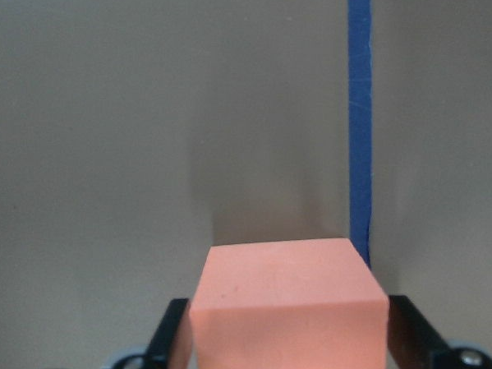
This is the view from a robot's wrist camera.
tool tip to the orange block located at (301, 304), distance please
About 0.047 m
